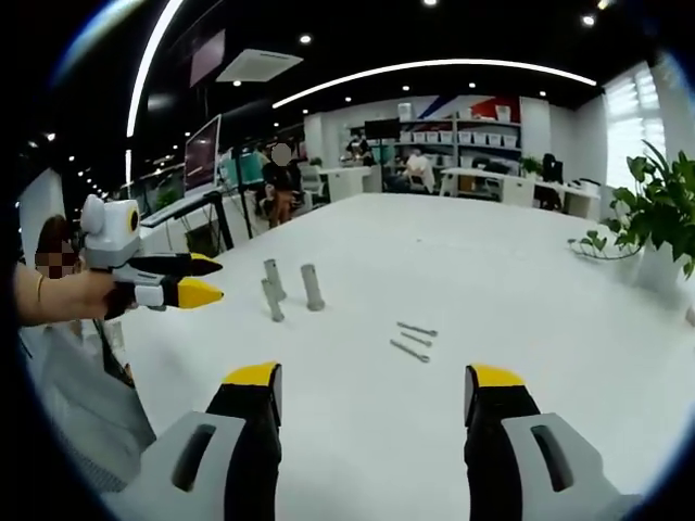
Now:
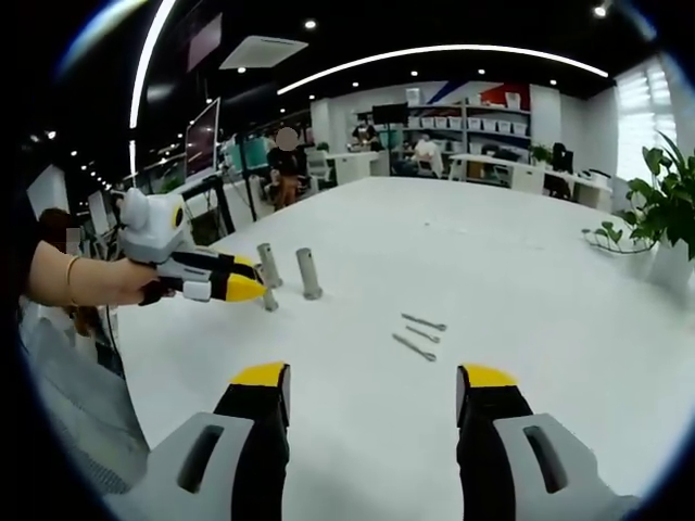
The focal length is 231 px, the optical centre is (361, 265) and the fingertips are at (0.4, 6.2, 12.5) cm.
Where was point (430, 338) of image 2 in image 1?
[423, 343]
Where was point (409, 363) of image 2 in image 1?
[405, 366]
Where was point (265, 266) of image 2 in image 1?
[271, 281]
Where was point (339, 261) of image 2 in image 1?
[338, 275]
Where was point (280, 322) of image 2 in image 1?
[285, 332]
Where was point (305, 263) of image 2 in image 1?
[309, 277]
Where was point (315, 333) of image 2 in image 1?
[319, 341]
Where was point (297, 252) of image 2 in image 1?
[301, 268]
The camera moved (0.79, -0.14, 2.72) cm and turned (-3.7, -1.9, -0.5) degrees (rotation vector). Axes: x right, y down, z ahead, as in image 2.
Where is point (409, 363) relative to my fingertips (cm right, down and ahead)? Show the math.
In image 1: (405, 366)
Lens distortion: too large to triangulate
Depth by eye ≈ 19.4 cm
Right of the camera ≈ 4.4 cm
Down from the camera ≈ 8.9 cm
Offset = (right, down, depth) - fingertips = (4.4, 8.9, 19.4) - (0.4, 6.2, 12.5) = (4.0, 2.7, 6.9) cm
Between the fingers? no
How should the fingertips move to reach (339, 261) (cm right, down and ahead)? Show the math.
In image 1: (338, 275)
Lens distortion: small
Without the rotation = (338, 275) rotated by (3.7, 1.9, 0.5) degrees = (346, 260)
Parallax in x = 346 - 339 = 7 px, too small to triangulate
Depth by eye ≈ 37.5 cm
Right of the camera = (x - centre x) × depth / focal length = (339 - 361) × 37.5 / 231 = -3.6 cm
Down from the camera = (y - centre y) × depth / focal length = (261 - 265) × 37.5 / 231 = -0.6 cm
Offset = (right, down, depth) - fingertips = (-3.6, -0.6, 37.5) - (0.4, 6.2, 12.5) = (-4.0, -6.8, 25.0) cm
Between the fingers? no
